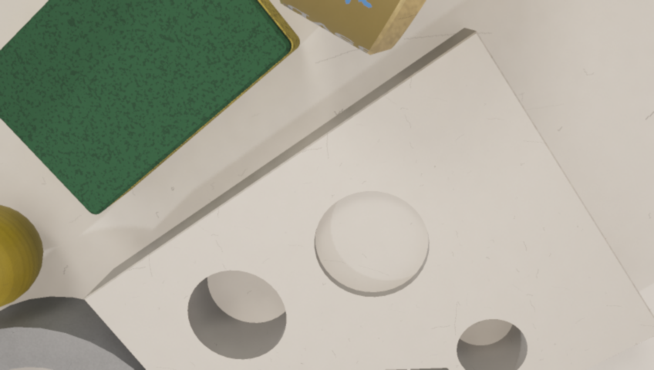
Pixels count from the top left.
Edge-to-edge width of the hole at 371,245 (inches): 1.5 in
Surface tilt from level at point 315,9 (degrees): 66°
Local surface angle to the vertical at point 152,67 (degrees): 90°
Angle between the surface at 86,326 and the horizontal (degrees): 90°
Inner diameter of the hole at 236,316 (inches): 1.4 in
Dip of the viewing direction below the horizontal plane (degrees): 72°
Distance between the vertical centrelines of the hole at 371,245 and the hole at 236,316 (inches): 2.2 in
